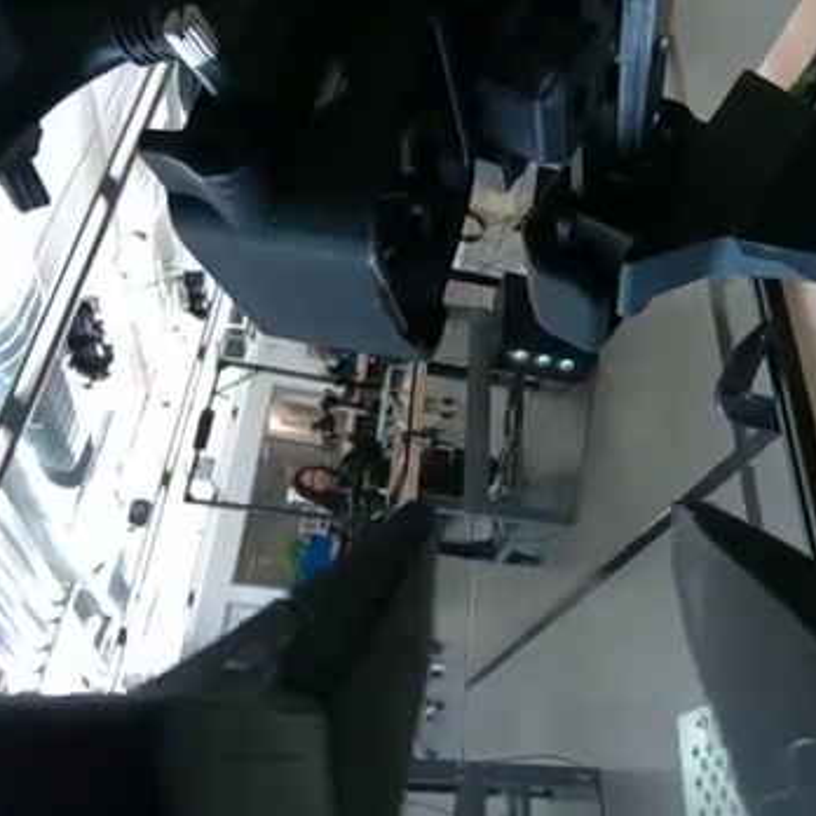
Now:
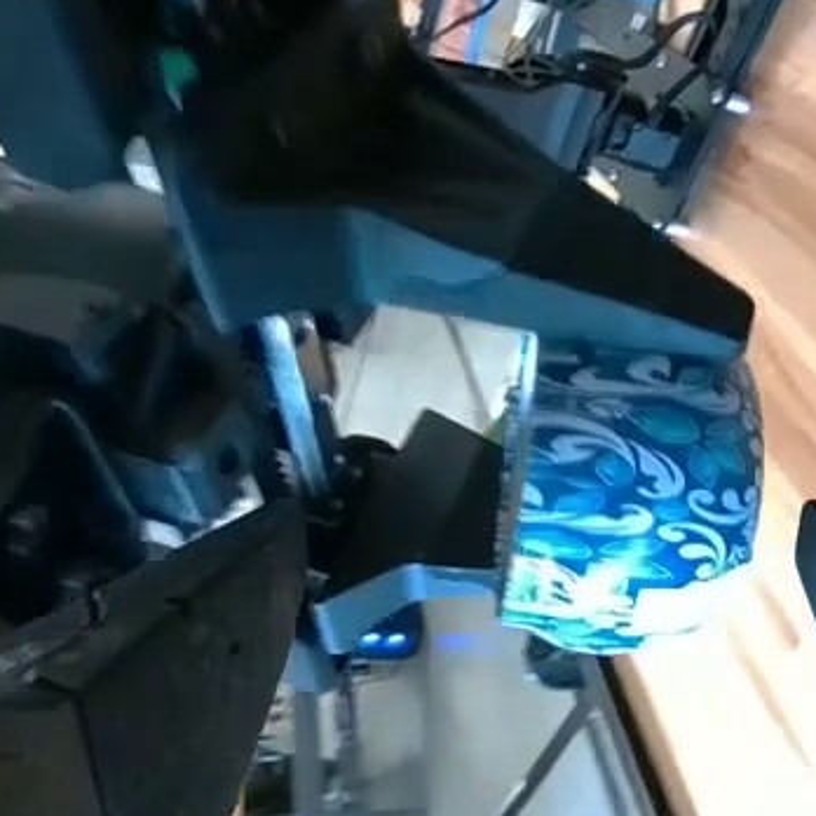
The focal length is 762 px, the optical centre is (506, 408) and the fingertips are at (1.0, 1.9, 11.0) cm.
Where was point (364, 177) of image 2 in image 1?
out of view
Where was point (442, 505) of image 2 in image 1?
[761, 178]
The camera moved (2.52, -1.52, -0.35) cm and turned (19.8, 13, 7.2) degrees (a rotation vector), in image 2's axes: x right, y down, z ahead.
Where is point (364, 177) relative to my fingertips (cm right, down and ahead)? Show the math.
In image 1: out of view, so can't triangulate
Depth ≈ 11.8 cm
Right of the camera = (x − centre x) × depth / focal length = (364 − 506) × 11.8 / 762 = -2.2 cm
Down from the camera = (y − centre y) × depth / focal length = (177 − 408) × 11.8 / 762 = -3.6 cm
From the fingertips = (right, down, depth) − fingertips = (-2.2, -3.6, 11.8) − (1.0, 1.9, 11.0) = (-3.2, -5.5, 0.8) cm
Between the fingers? no
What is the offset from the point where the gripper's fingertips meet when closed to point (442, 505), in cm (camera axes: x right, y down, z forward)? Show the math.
In image 1: (761, 178)
Lens distortion: small
With the camera's turn undone = (761, 178) rotated by (-19.8, -13, -7.2) degrees = (559, 435)
Shift in x = 559 − 442 = 117 px
Pixels from centre = 559 − 506 = 53 px
Depth = (focal length × move right − pixels from centre × move ahead) / shift = (762 × 2.52 − 53 × (-0.35)) / 117 = (1920.24 − (-18.55)) / 117 = 1938.79 / 117 = 16.6 cm
Right of the camera = (x − centre x) × depth / focal length = (442 − 506) × 16.6 / 762 = -1.4 cm
Down from the camera = (y − centre y) × depth / focal length = (505 − 408) × 16.6 / 762 = 2.1 cm
From the fingertips = (right, down, depth) − fingertips = (-1.4, 2.1, 16.6) − (1.0, 1.9, 11.0) = (-2.4, 0.2, 5.6) cm
Between the fingers? no
